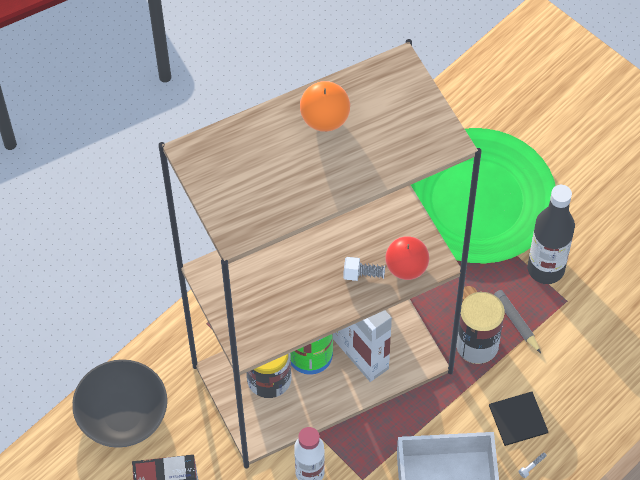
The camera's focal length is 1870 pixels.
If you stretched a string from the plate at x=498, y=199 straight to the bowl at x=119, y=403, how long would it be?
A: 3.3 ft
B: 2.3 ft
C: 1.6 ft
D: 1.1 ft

B

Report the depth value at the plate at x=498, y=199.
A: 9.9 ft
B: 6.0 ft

A

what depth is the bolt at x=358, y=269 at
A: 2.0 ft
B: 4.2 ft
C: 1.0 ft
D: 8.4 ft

D

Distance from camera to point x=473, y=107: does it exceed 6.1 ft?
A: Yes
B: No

A

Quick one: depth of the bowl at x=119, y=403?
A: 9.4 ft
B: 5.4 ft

A

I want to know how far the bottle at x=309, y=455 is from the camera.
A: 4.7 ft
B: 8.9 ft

B

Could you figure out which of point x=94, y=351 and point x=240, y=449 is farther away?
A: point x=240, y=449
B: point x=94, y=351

B

